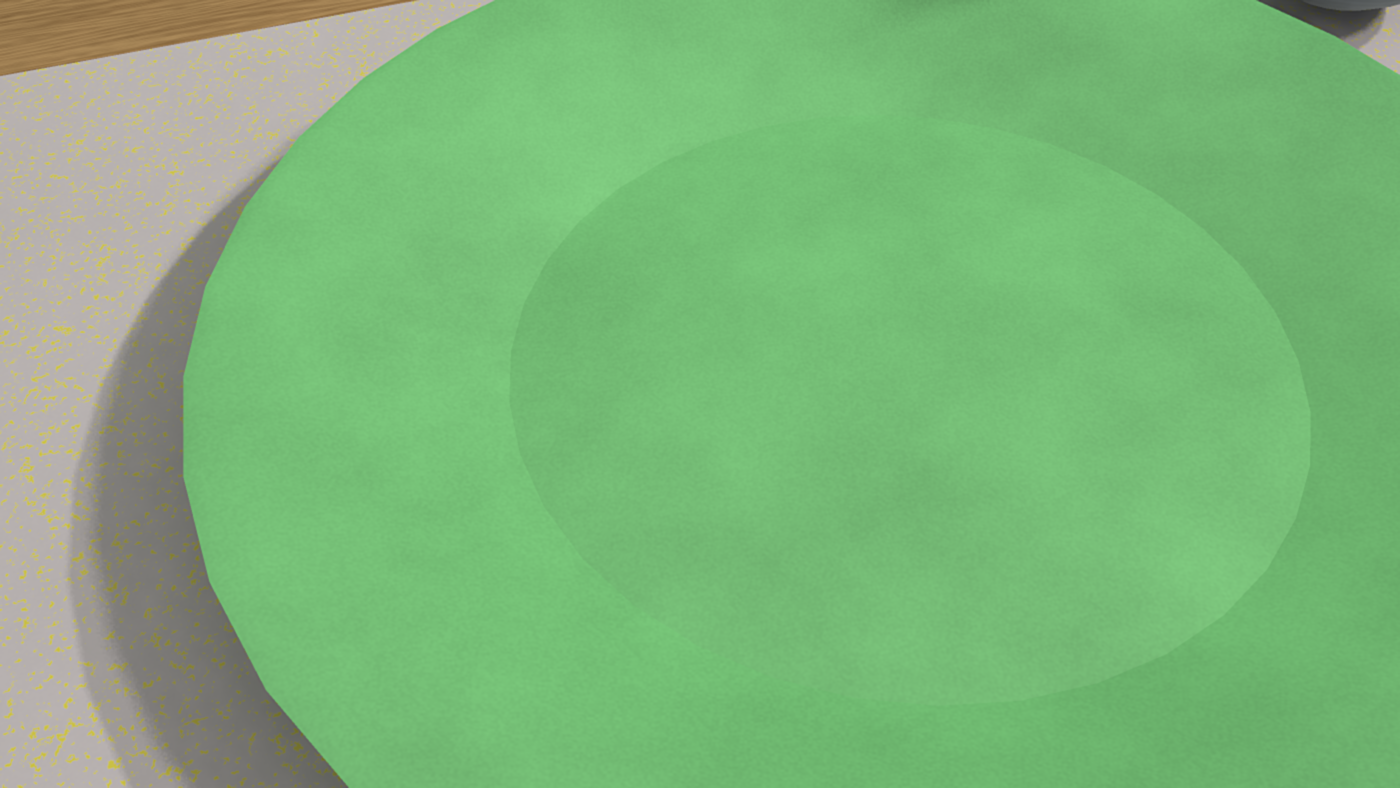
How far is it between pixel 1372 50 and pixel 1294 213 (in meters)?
0.084

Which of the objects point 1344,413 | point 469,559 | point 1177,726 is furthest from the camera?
point 1344,413

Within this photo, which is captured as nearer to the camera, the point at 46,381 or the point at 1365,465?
the point at 1365,465

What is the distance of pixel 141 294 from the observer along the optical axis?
299mm

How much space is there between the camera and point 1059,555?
9.76 inches

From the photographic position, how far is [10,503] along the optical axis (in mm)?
262

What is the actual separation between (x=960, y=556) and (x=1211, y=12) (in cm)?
16.4

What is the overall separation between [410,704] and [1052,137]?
0.647ft

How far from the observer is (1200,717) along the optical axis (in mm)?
222

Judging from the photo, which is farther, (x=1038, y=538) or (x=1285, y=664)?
(x=1038, y=538)

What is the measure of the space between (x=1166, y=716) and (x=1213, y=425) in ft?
0.221

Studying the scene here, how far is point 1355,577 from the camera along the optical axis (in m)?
0.240

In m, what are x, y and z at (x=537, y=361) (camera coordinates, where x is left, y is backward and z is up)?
(0.032, -0.280, 0.006)

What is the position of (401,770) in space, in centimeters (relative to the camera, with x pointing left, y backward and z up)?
(4.3, -20.5, -5.4)

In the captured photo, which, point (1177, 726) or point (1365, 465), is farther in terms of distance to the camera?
point (1365, 465)

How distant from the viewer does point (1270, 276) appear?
293 millimetres

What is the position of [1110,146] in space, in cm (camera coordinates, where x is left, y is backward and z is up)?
(-9.3, -32.1, 5.6)

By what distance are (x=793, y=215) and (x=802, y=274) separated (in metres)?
0.019

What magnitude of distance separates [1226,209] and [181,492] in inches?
8.73

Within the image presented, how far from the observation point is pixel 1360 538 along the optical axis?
9.68 inches

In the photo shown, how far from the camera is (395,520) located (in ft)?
0.801

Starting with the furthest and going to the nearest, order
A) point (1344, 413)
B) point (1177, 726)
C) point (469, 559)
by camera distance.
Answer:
point (1344, 413) → point (469, 559) → point (1177, 726)

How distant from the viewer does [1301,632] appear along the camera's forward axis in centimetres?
23.3
